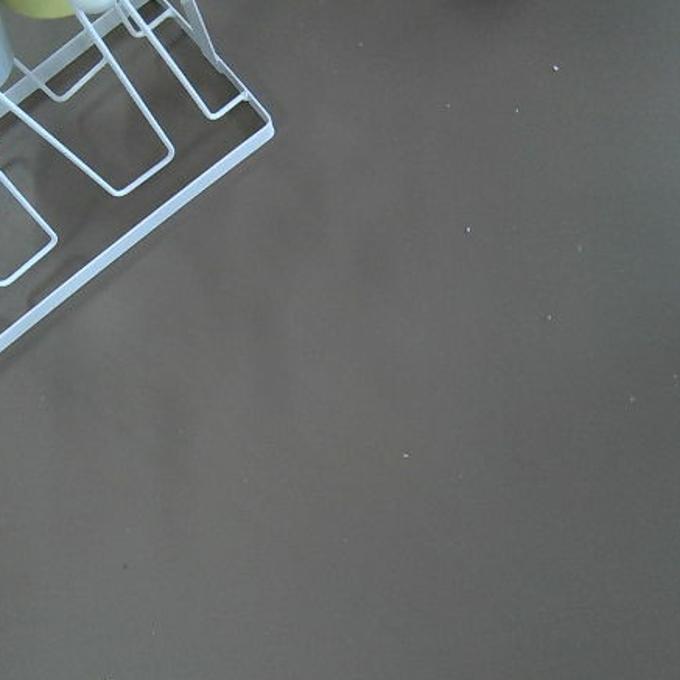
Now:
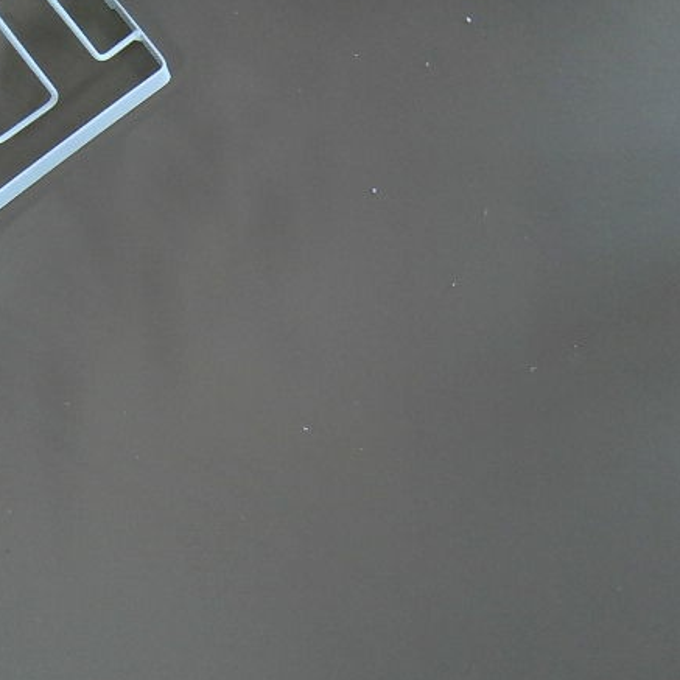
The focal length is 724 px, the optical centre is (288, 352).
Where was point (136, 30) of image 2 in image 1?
[243, 91]
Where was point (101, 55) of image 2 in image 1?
[213, 114]
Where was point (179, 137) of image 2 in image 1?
[283, 185]
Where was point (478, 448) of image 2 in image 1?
[575, 477]
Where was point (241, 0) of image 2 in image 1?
[340, 60]
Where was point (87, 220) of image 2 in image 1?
[200, 262]
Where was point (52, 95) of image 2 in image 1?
[169, 151]
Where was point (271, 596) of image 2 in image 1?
[372, 618]
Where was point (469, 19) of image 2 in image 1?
[556, 68]
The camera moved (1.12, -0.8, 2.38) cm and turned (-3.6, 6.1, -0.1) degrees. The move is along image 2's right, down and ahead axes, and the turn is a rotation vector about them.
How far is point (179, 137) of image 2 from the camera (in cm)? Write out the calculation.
Same point in image 1: (283, 185)
Lens distortion: small
Corrected for the turn = (283, 185) rotated by (3.6, -6.1, 0.1) degrees = (205, 135)
Disparity in x = 205 - 179 = 26 px
Pixels from centre = 205 - 288 = -83 px
Depth = (focal length · move right - pixels from centre · move ahead) / disparity = (724 · 1.12 - (-83) · 2.38) / 26 = (810.88 - (-197.54)) / 26 = 1008.42 / 26 = 38.8 cm
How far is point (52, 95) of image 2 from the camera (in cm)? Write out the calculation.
Same point in image 1: (169, 151)
Lens distortion: small
Corrected for the turn = (169, 151) rotated by (3.6, -6.1, 0.1) degrees = (85, 95)
Disparity in x = 85 - 52 = 33 px
Pixels from centre = 85 - 288 = -203 px
Depth = (focal length · move right - pixels from centre · move ahead) / disparity = (724 · 1.12 - (-203) · 2.38) / 33 = (810.88 - (-483.14)) / 33 = 1294.02 / 33 = 39.2 cm
